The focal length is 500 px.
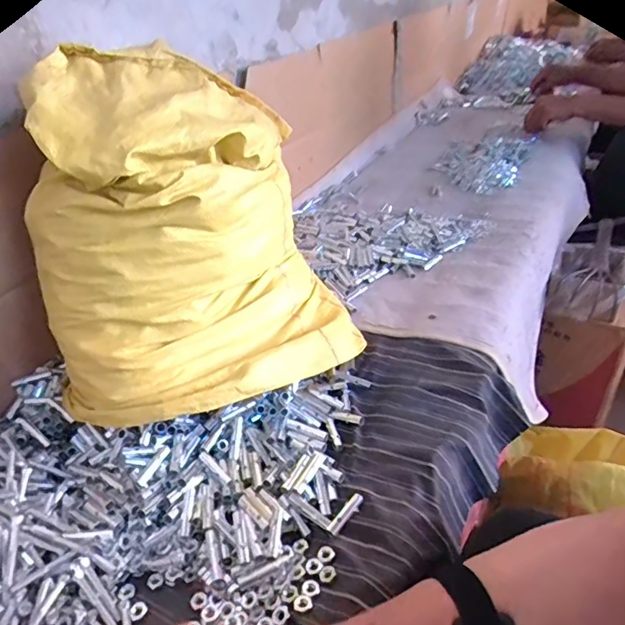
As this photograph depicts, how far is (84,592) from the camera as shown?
0.40 metres

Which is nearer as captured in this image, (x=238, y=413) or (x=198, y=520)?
(x=198, y=520)

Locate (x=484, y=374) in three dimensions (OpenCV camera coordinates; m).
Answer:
(0.201, 0.073, 0.585)

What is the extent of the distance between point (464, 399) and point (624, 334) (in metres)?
0.59

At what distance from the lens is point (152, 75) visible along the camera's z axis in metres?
0.48

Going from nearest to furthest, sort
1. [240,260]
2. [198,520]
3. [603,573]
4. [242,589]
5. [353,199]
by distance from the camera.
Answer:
1. [603,573]
2. [242,589]
3. [198,520]
4. [240,260]
5. [353,199]

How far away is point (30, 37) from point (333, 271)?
0.48m

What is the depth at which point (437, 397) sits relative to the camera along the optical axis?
22.25 inches

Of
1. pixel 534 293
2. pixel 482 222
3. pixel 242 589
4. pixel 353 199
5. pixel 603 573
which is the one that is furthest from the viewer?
pixel 353 199

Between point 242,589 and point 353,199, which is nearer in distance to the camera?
point 242,589

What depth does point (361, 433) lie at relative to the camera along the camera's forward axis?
53.2 cm

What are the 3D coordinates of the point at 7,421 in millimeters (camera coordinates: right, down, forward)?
(-344, 123, 565)

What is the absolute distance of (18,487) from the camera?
1.540 ft

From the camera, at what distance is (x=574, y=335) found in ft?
3.23

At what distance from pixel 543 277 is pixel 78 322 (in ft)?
2.54

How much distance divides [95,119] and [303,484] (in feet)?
1.22

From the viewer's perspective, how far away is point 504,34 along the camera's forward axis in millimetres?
1704

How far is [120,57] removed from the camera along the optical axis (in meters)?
0.48

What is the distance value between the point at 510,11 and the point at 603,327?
4.364 feet

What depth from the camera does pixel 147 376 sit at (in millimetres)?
495

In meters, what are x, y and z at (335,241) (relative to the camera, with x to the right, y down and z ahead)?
(0.039, -0.122, 0.865)

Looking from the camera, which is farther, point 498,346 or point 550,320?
point 550,320

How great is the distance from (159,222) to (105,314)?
0.351 feet
